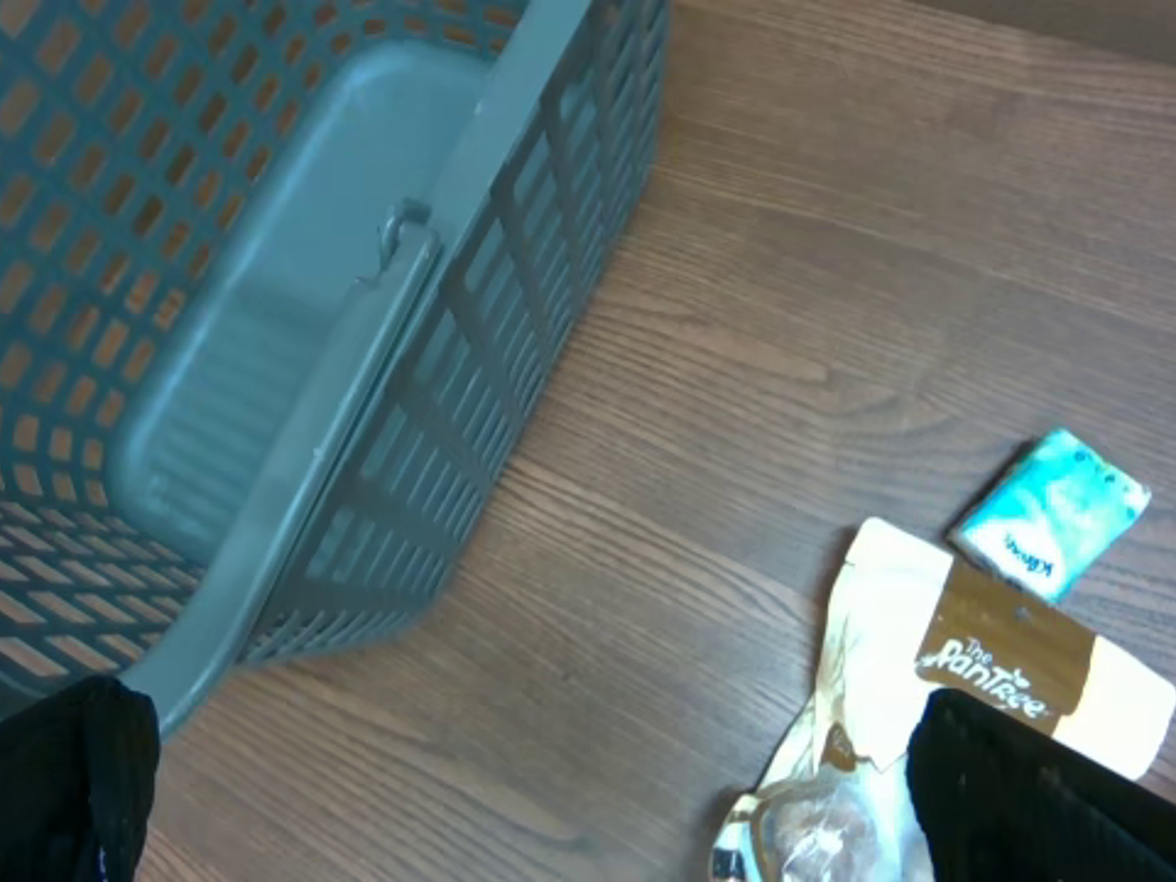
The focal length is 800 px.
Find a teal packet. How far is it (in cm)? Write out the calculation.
Position in the image: (1064, 503)
Endpoints: (998, 574), (1103, 462)
Apparent span = √((1103 - 998)² + (574 - 462)²) = 154 px
True span ≈ 7.5 cm
Distance = focal length · true span / apparent span = 800 · 7.5 / 154 = 39.0 cm
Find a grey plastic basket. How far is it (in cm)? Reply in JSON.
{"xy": [143, 380], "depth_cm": 48.5}
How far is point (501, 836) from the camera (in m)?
0.41
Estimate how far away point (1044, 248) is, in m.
0.44
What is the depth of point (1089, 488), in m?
0.38
